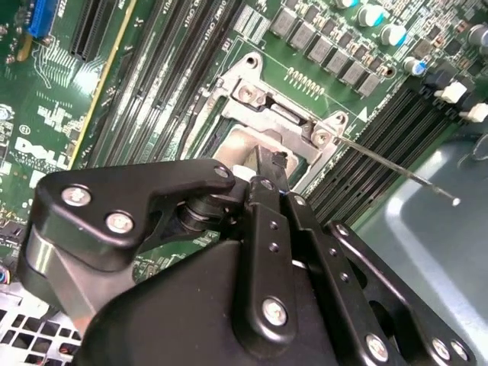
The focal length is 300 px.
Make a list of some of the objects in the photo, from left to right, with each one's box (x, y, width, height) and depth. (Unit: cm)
1. green motherboard: [0, 0, 488, 257]; 14.3 cm
2. perforated metal panel: [0, 283, 81, 83]; 22.5 cm
3. blue connector: [27, 0, 31, 38]; 12.0 cm
4. black expansion slot: [70, 0, 47, 62]; 12.3 cm
5. black expansion slot: [105, 2, 89, 163]; 13.7 cm
6. black expansion slot: [150, 0, 93, 161]; 14.1 cm
7. black expansion slot: [308, 78, 154, 147]; 16.0 cm
8. silver capacitor: [358, 4, 26, 23]; 12.8 cm
9. silver capacitor: [403, 56, 24, 21]; 14.1 cm
10. white connector: [434, 81, 33, 23]; 13.7 cm
11. white connector: [459, 103, 29, 20]; 14.4 cm

